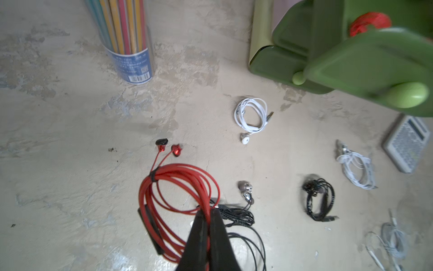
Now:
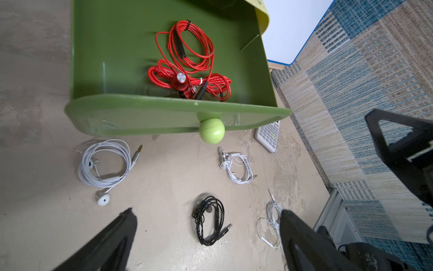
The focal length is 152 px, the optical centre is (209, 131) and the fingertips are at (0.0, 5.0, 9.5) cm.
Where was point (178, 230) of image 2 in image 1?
[289, 192]
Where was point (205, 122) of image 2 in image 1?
[404, 85]
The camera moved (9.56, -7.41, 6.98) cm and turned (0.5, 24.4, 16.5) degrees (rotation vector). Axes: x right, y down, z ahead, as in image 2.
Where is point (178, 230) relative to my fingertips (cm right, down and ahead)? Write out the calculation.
In image 1: (289, 192)
Lens distortion: small
Corrected for the turn = (289, 192) rotated by (-0.5, -24.4, -16.5) degrees = (231, 172)
Parallax in y = 172 - 230 = -58 px
Pixels from centre = 172 - 131 = 41 px
Depth = (focal length × move down - pixels from centre × move ahead) / parallax = (152 × (-7.41) - 41 × 6.98) / (-58) = (-1126.32 - 286.18) / (-58) = -1412.5 / (-58) = 24.4 cm
Right of the camera ≈ -5.1 cm
Down from the camera ≈ 14.9 cm
From the fingertips = (right, down, depth) - fingertips = (-5.1, 14.9, 24.4) - (0.0, 5.0, 9.5) = (-5.1, 9.9, 14.9) cm
Between the fingers? no
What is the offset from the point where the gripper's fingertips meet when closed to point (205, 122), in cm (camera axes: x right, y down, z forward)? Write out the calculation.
In image 1: (404, 85)
Lens distortion: small
Corrected for the turn = (404, 85) rotated by (-0.5, -24.4, -16.5) degrees = (276, 70)
Parallax in x = 276 - 205 = 71 px
Pixels from centre = 276 - 209 = 67 px
Depth = (focal length × move right - pixels from centre × move ahead) / parallax = (152 × 9.56 - 67 × 6.98) / 71 = (1453.12 - 467.66) / 71 = 985.46 / 71 = 13.9 cm
Right of the camera = (x - centre x) × depth / focal length = (205 - 209) × 13.9 / 152 = -0.4 cm
Down from the camera = (y - centre y) × depth / focal length = (122 - 131) × 13.9 / 152 = -0.8 cm
From the fingertips = (right, down, depth) - fingertips = (-0.4, -0.8, 13.9) - (0.0, 5.0, 9.5) = (-0.4, -5.8, 4.4) cm
Between the fingers? no
